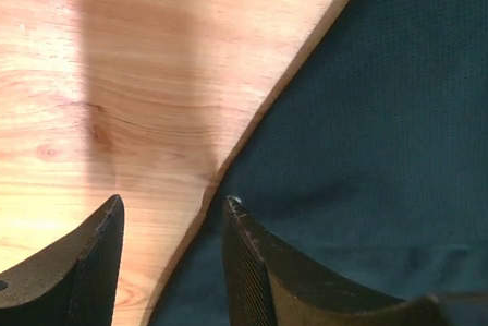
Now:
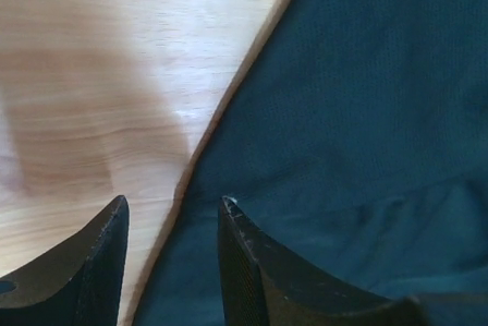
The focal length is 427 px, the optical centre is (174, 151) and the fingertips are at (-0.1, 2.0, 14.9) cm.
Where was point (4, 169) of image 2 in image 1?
[94, 118]
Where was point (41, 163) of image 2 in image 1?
[130, 120]
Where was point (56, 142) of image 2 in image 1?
[148, 103]
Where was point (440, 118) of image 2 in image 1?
out of view
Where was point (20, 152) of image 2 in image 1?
[112, 104]
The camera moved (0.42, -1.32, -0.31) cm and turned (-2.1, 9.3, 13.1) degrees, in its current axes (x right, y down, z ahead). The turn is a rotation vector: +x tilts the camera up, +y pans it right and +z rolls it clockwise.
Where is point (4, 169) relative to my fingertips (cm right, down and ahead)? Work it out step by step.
In image 1: (94, 118)
Lens distortion: small
Corrected for the turn = (94, 118) rotated by (2.1, -9.3, -13.1) degrees = (12, 129)
Shift in y = 129 - 169 = -40 px
Pixels from centre = 129 - 151 = -22 px
Depth = (focal length * move down - pixels from centre * move ahead) / shift = (427 * (-1.32) - (-22) * (-0.31)) / (-40) = (-563.64 - 6.82) / (-40) = -570.46 / (-40) = 14.3 cm
Right of the camera = (x - centre x) * depth / focal length = (4 - 174) * 14.3 / 427 = -5.7 cm
Down from the camera = (y - centre y) * depth / focal length = (169 - 151) * 14.3 / 427 = 0.6 cm
Offset = (right, down, depth) - fingertips = (-5.7, 0.6, 14.3) - (-0.1, 2.0, 14.9) = (-5.6, -1.4, -0.6) cm
Between the fingers? no
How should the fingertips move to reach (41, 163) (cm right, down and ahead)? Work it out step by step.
In image 1: (130, 120)
Lens distortion: small
Corrected for the turn = (130, 120) rotated by (2.1, -9.3, -13.1) degrees = (50, 122)
Shift in y = 122 - 163 = -41 px
Pixels from centre = 122 - 151 = -29 px
Depth = (focal length * move down - pixels from centre * move ahead) / shift = (427 * (-1.32) - (-29) * (-0.31)) / (-41) = (-563.64 - 8.99) / (-41) = -572.63 / (-41) = 14.0 cm
Right of the camera = (x - centre x) * depth / focal length = (41 - 174) * 14.0 / 427 = -4.4 cm
Down from the camera = (y - centre y) * depth / focal length = (163 - 151) * 14.0 / 427 = 0.4 cm
Offset = (right, down, depth) - fingertips = (-4.4, 0.4, 14.0) - (-0.1, 2.0, 14.9) = (-4.3, -1.6, -0.9) cm
Between the fingers? maybe
